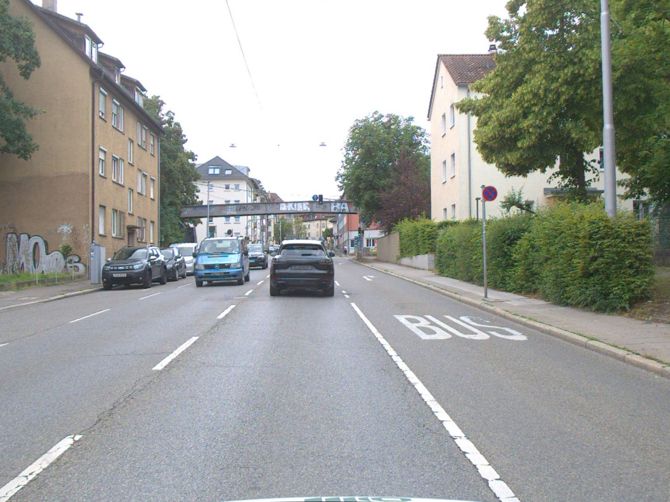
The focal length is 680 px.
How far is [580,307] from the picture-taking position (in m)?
14.6

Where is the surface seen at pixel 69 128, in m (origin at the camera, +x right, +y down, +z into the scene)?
(-12.72, -5.59, 32.17)

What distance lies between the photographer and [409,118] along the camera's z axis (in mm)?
58360

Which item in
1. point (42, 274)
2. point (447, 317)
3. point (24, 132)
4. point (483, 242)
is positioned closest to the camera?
point (447, 317)

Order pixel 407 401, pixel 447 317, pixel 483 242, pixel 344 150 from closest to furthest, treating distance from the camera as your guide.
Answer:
pixel 407 401 < pixel 447 317 < pixel 483 242 < pixel 344 150

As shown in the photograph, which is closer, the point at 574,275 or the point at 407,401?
the point at 407,401

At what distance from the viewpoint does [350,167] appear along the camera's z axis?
64.9 metres

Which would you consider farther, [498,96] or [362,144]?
[362,144]

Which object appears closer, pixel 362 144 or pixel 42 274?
pixel 42 274

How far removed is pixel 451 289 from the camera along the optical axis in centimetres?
2194

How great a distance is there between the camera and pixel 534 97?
22.9 metres

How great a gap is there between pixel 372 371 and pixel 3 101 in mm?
26142

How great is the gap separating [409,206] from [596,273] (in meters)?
38.2

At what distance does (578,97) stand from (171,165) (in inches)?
1563

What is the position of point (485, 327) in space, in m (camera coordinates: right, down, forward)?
(2.89, 1.40, 13.05)

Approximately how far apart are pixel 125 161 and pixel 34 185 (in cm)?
707

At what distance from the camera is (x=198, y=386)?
7231mm

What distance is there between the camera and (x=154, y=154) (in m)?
46.1

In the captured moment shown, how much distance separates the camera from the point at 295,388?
23.6 feet

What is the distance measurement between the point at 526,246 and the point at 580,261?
13.7 ft

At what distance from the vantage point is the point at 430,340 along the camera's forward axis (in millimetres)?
11056

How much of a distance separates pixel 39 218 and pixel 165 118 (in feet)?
88.9

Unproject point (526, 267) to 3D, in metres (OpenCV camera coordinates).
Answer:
(5.40, 0.45, 19.14)
